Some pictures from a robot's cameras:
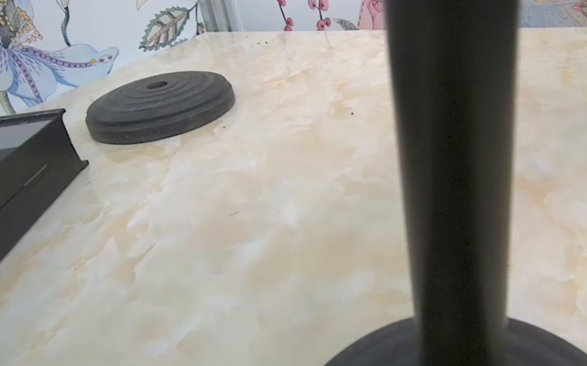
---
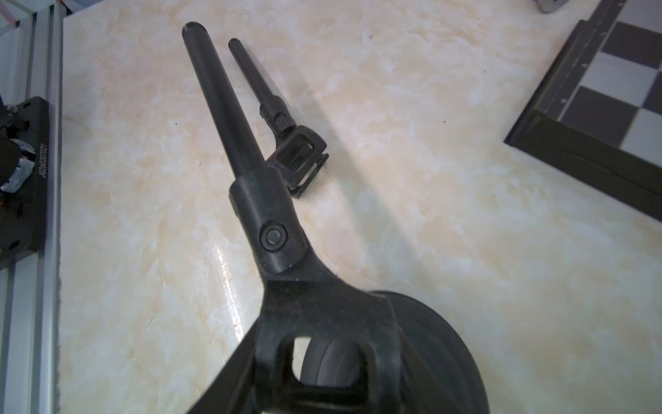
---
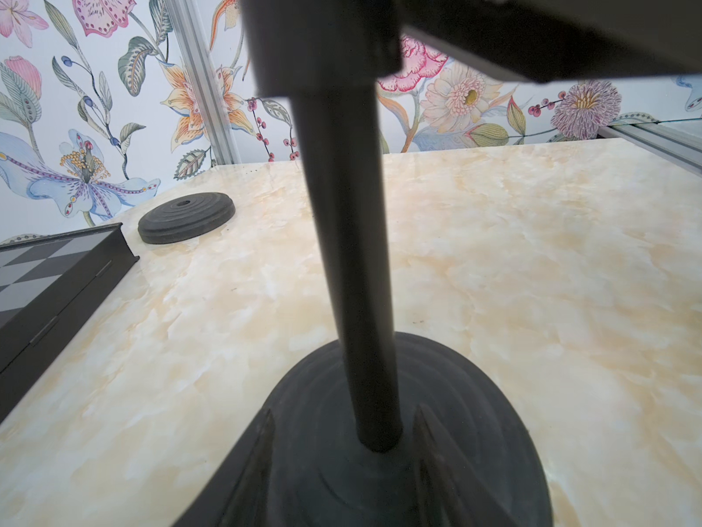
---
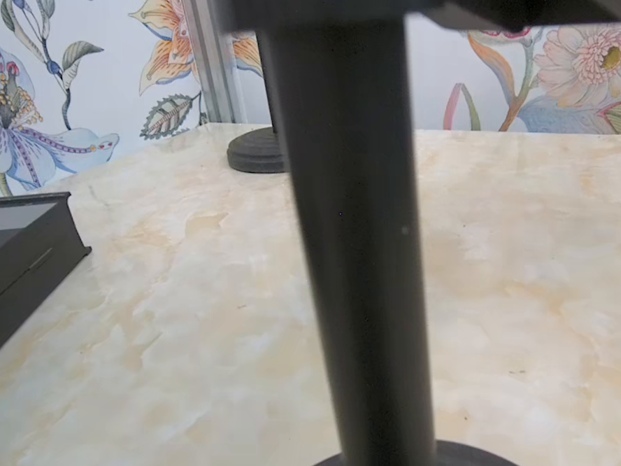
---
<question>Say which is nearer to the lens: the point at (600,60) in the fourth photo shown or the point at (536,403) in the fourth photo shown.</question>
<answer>The point at (536,403) in the fourth photo shown.</answer>
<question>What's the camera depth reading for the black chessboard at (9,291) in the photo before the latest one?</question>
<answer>19.9 centimeters.</answer>
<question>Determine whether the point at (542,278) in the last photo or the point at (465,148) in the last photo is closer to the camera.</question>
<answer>The point at (542,278) in the last photo.</answer>
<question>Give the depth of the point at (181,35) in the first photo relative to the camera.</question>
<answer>69.3 centimeters.</answer>
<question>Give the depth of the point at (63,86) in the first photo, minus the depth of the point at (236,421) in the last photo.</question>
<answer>37.3 centimeters.</answer>
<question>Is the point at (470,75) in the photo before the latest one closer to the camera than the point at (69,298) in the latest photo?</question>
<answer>No.</answer>
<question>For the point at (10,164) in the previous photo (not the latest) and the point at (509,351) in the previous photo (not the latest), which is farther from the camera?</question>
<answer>The point at (10,164) in the previous photo (not the latest).</answer>
